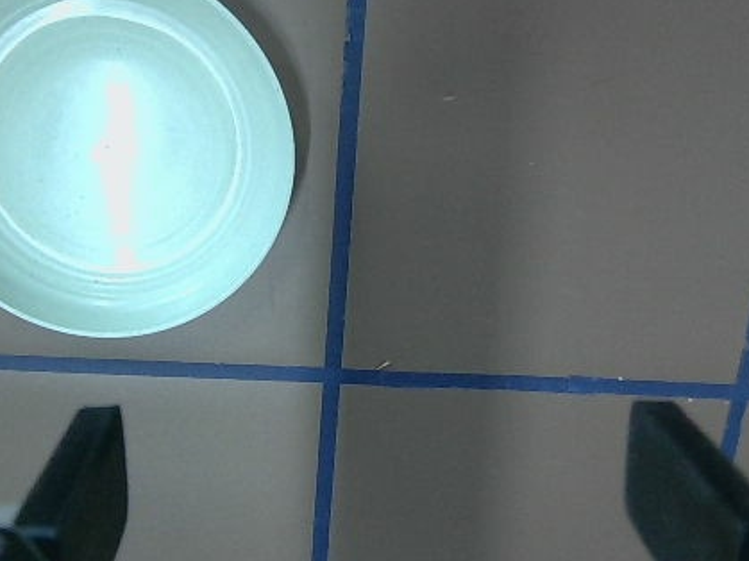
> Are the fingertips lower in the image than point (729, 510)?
No
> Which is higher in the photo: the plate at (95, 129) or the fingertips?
The plate at (95, 129)
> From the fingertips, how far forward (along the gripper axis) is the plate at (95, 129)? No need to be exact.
Approx. 29 cm
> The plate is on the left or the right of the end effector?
Left
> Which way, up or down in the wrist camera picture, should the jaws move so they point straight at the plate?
Up
